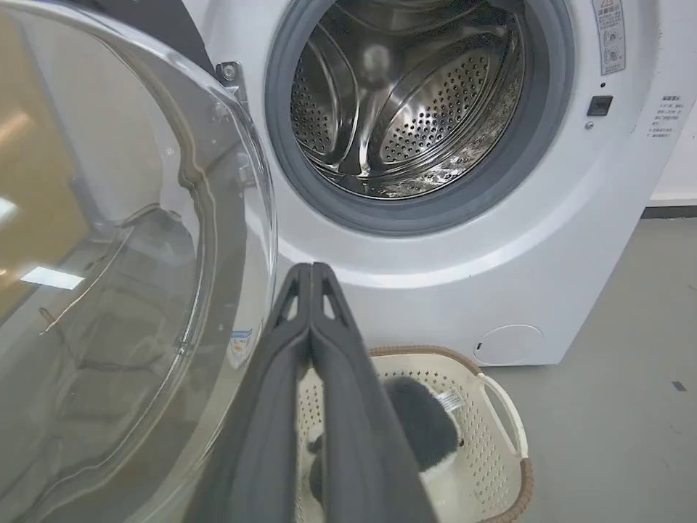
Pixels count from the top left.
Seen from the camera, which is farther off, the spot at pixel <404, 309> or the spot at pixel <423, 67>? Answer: The spot at pixel <423, 67> is the farther one.
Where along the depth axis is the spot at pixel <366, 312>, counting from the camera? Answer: The spot at pixel <366, 312> sits about 56.7 centimeters away.
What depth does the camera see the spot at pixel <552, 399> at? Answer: Roughly 64.7 centimeters.
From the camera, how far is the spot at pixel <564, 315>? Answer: Estimated at 58.8 centimeters.
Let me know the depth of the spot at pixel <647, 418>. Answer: Somewhere near 61.4 centimeters.
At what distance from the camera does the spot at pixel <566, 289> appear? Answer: Looks like 55.1 centimeters.
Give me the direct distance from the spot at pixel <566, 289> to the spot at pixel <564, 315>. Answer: Around 6.0 centimeters, point to point.
